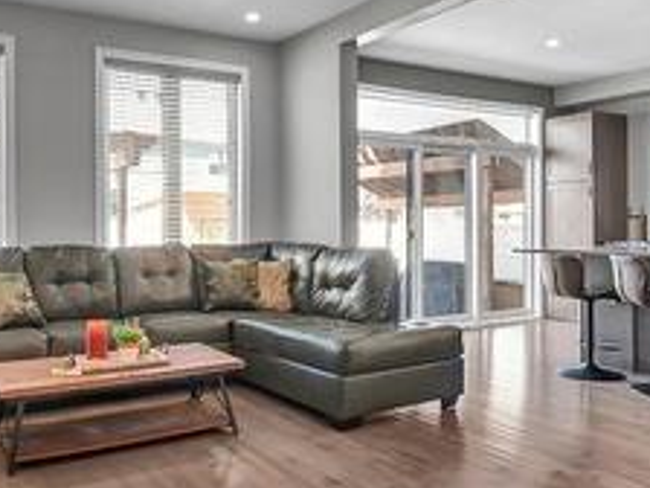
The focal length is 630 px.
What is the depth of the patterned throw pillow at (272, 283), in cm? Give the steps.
Endpoints: (274, 260), (274, 311)
Physical size ≈ 39.1 cm
Apparent size = 311 - 260 = 51 px
Depth = focal length * physical size / apparent size = 630 * 39.1 / 51 = 483.0 cm
